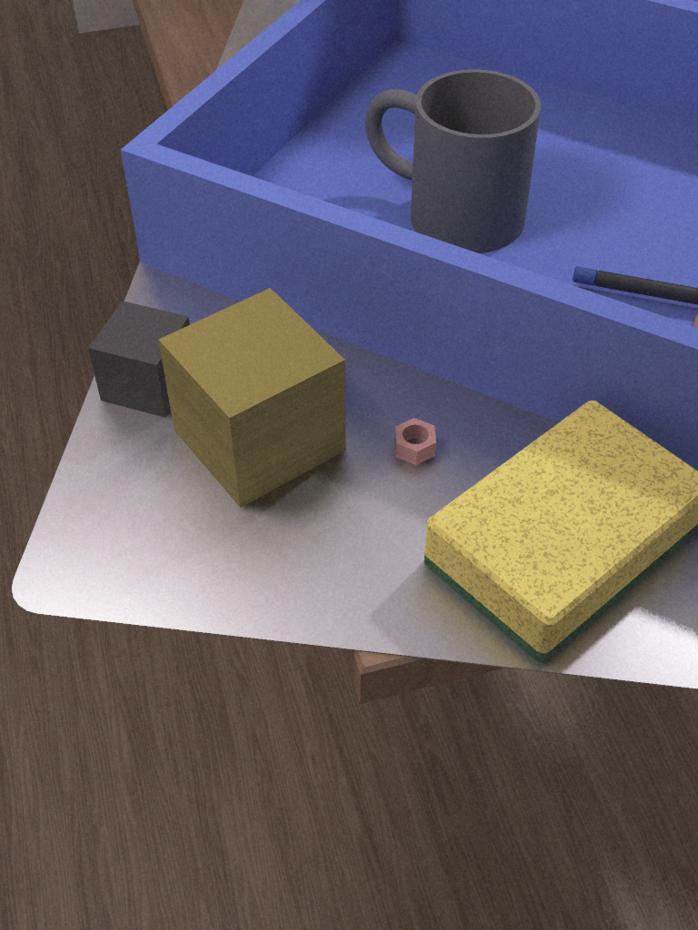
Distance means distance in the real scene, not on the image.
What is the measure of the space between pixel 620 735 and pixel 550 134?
735mm

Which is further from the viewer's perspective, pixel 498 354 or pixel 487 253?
pixel 487 253

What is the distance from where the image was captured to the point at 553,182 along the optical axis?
0.703 metres

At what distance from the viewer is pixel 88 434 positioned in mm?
571

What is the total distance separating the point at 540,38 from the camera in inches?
29.86

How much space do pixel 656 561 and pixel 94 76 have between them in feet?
6.201

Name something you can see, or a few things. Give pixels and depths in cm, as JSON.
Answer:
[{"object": "mug", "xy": [463, 168], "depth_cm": 61.6}, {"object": "nut", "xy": [418, 433], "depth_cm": 56.5}]

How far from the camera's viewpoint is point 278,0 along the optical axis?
860 millimetres

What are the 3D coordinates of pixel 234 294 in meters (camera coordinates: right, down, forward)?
(-0.063, -0.094, 0.636)

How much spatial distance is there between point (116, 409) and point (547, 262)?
25.7 centimetres

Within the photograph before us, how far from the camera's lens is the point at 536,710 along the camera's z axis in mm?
1265

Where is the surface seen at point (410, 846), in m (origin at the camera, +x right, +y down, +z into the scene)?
(0.062, 0.387, 1.164)

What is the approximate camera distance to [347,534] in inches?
20.85

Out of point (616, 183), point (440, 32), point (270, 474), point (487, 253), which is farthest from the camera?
point (440, 32)

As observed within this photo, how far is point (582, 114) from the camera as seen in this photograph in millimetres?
752

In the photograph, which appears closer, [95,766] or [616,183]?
[616,183]

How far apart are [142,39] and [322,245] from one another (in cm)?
183.2

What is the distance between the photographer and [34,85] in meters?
2.110
